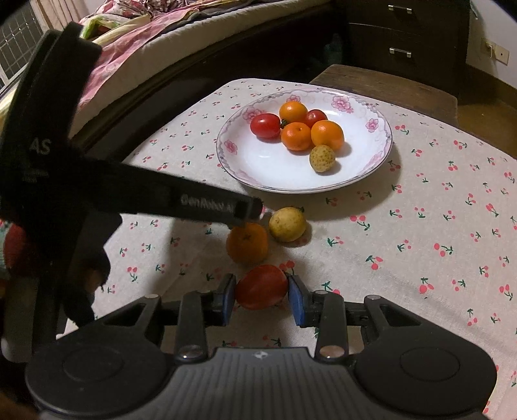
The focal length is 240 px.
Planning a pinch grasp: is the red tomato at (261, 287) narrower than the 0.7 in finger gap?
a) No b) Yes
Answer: a
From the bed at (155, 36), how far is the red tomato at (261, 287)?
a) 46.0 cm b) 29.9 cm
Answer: a
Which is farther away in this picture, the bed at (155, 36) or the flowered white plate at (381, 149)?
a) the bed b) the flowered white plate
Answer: a
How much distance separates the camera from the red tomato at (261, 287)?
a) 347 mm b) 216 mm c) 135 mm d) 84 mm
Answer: c
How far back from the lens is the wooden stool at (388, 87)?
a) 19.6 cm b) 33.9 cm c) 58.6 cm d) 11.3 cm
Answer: b
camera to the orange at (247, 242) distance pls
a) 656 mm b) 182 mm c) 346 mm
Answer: b
